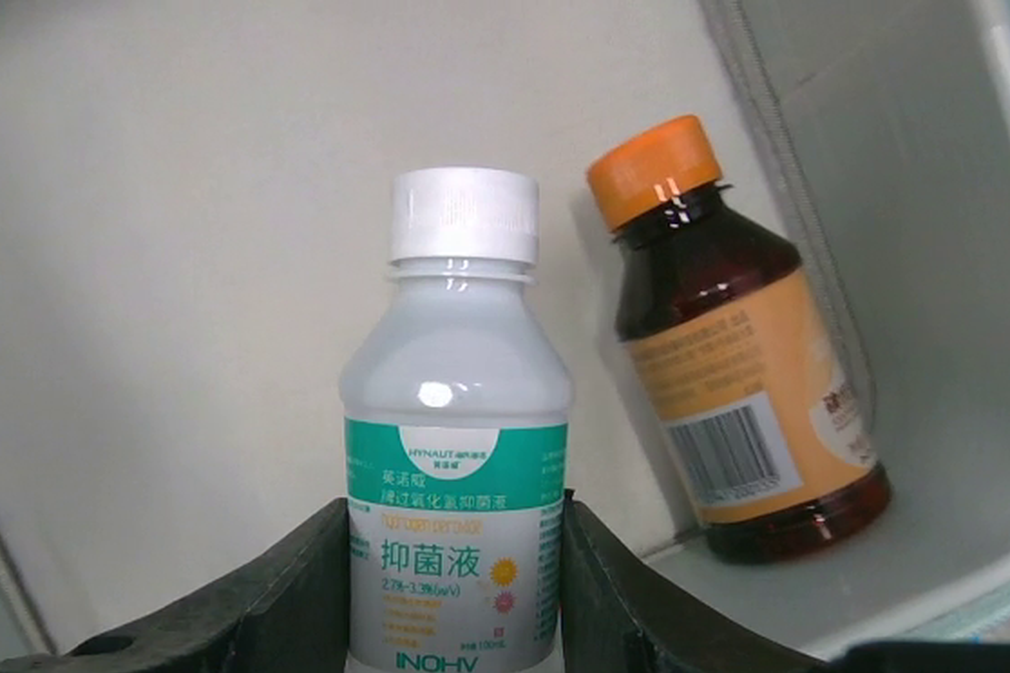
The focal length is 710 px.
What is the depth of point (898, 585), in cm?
14.0
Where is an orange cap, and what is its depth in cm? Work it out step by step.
Location: (668, 161)
Edge pixels: (596, 197), (708, 142)
Apparent span = √((708 - 596)² + (197 - 142)²) = 125 px
Physical span ≈ 2.7 cm
Distance = focal length × physical span / apparent span = 710 × 2.7 / 125 = 15.3 cm
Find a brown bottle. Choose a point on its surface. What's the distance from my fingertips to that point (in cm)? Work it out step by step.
Where the fingertips would meet: at (457, 519), depth ≈ 14.9 cm
Brown bottle: at (719, 324), depth ≈ 15.4 cm
Ahead = object depth - fingertip depth = 15.4 - 14.9 = 0.5 cm
Right of the fingertips ≈ 5.7 cm
Down from the fingertips ≈ -4.1 cm
Straight-line distance = √(ahead² + right² + down²) = √(0.5² + 5.7² + (-4.1)²) = 7.0 cm
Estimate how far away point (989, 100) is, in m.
0.120
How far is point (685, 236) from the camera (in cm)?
15.9
